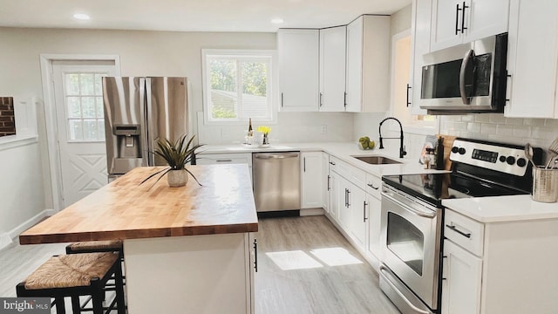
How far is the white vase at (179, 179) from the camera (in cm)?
246.7
